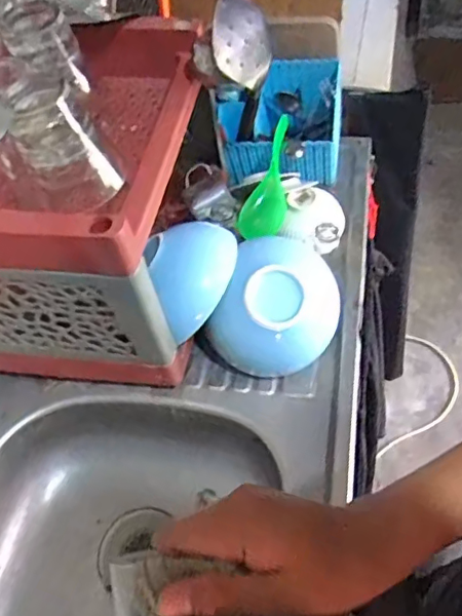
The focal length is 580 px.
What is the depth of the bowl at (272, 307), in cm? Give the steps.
Opposite edges: (272, 236), (272, 378)
Actual span across the line of sight ≈ 17.7 cm
Apparent span = 378 − 236 = 142 px
Depth = focal length × actual span / apparent span = 580 × 17.7 / 142 = 72.3 cm
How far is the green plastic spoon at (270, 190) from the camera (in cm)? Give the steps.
Opposite edges: (288, 117), (239, 234)
Actual span across the line of sight ≈ 17.5 cm
Apparent span = √((288 − 239)² + (234 − 117)²) = 127 px
Depth = focal length × actual span / apparent span = 580 × 17.5 / 127 = 79.9 cm
